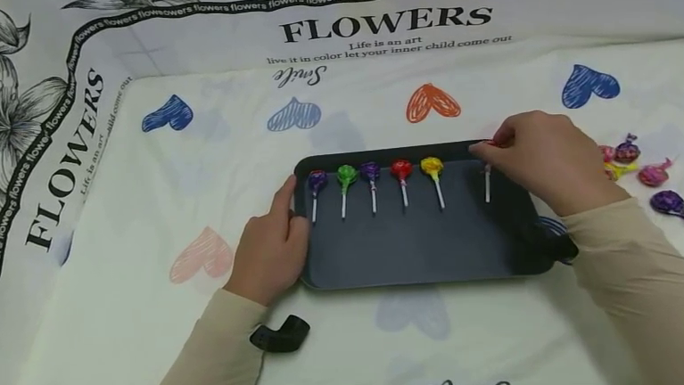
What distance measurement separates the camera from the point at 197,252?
1.706 ft

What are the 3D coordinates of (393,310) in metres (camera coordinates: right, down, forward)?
(0.054, 0.140, 0.487)

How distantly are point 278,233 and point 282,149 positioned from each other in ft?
0.595

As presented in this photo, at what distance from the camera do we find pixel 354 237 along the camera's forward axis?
1.716 feet

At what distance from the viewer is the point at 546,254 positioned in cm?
47.1

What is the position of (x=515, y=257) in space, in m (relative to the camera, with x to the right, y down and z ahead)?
(0.182, 0.074, 0.482)

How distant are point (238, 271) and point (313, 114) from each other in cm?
29.0

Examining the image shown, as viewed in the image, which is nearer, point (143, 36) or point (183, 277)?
point (183, 277)

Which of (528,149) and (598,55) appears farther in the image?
(598,55)

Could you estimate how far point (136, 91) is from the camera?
26.08 inches

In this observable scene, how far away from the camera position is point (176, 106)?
631mm

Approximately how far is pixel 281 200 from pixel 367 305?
159 mm

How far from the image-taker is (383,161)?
564mm

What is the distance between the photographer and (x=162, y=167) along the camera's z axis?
0.582 meters

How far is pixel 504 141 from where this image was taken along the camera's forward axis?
19.49 inches

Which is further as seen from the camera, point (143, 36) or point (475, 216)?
point (143, 36)

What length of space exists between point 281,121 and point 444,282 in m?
0.325

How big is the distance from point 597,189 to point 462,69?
32.1 centimetres

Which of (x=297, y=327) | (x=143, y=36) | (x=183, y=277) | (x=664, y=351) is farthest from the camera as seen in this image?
(x=143, y=36)

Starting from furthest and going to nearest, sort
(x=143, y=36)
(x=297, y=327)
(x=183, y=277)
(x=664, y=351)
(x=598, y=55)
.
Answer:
(x=598, y=55), (x=143, y=36), (x=183, y=277), (x=297, y=327), (x=664, y=351)

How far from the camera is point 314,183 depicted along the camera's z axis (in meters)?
0.542

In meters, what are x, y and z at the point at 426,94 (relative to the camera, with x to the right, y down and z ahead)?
(0.125, -0.164, 0.627)

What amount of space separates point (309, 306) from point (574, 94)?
0.482 m
